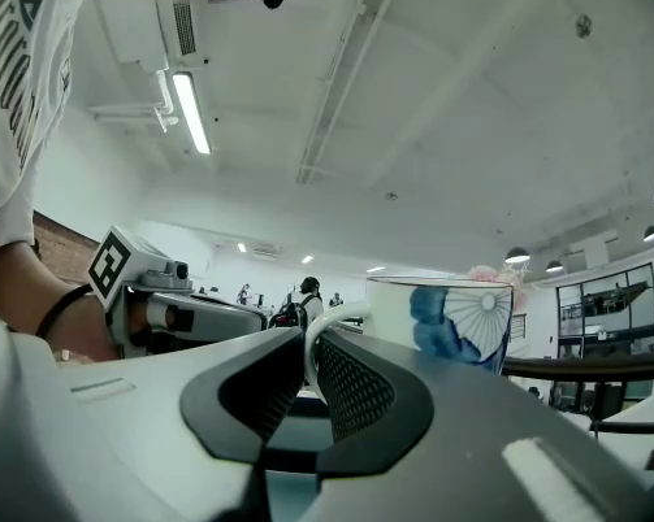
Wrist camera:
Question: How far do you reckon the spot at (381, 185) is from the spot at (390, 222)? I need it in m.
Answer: 0.79 metres.

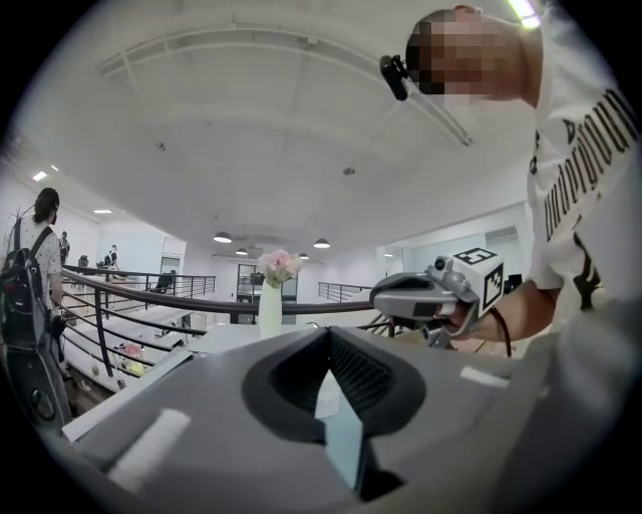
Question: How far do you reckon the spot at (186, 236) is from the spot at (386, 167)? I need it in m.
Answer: 6.56 metres.

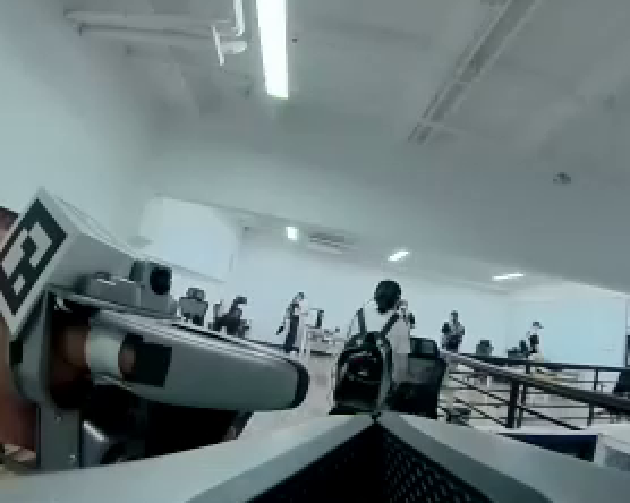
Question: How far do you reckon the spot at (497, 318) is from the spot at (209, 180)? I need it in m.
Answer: 5.57 metres.

